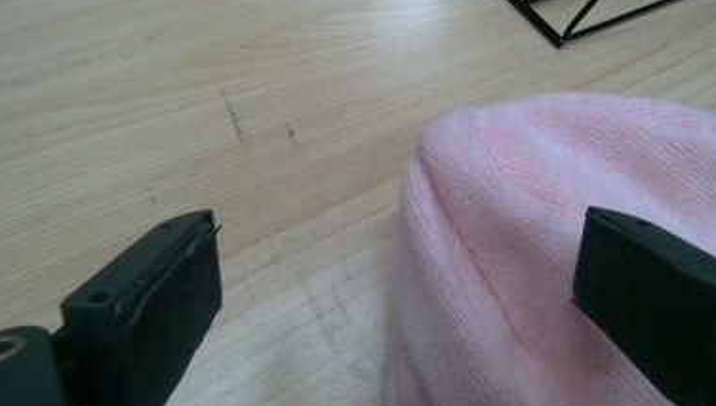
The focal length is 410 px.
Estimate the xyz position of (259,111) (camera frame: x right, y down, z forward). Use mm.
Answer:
(-45, -42, 191)

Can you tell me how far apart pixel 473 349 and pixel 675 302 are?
45mm

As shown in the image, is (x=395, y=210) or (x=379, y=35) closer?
(x=395, y=210)

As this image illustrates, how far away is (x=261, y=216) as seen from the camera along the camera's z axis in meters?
0.165

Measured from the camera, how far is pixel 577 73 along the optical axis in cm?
20.2

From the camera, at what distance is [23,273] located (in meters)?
0.153

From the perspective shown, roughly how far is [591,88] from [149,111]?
0.686 feet

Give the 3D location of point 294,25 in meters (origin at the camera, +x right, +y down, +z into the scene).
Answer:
(-0.034, -0.094, 0.219)

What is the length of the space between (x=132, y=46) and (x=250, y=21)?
62 mm

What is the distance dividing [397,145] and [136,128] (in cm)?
11.8

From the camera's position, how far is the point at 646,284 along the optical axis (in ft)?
0.246

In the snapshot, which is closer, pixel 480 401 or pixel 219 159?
pixel 480 401

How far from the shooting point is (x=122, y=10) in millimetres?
225

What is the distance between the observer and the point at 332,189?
171mm

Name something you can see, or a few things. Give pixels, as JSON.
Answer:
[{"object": "pink beanie", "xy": [560, 260]}]

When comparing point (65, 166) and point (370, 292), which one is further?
point (65, 166)

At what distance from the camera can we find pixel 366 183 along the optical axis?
17.2cm

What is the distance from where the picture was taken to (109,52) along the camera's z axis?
209 mm
